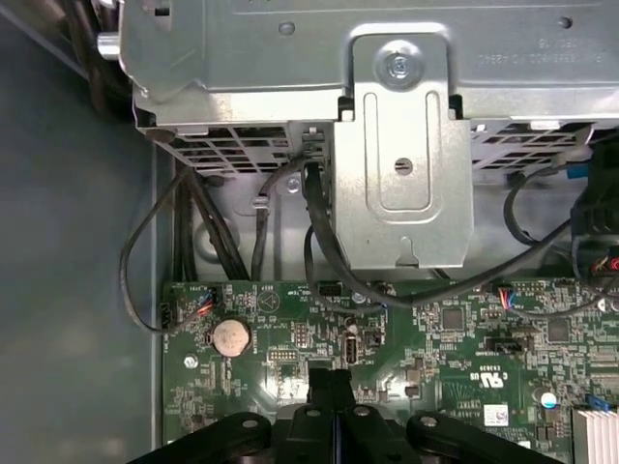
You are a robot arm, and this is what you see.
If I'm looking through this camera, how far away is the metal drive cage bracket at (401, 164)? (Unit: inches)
5.3in
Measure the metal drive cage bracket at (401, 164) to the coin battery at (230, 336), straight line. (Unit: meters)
0.131m
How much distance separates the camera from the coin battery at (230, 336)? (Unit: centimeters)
20.8cm
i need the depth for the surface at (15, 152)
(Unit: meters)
0.115m
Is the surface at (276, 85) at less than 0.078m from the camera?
no
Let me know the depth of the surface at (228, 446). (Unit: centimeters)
9.5cm
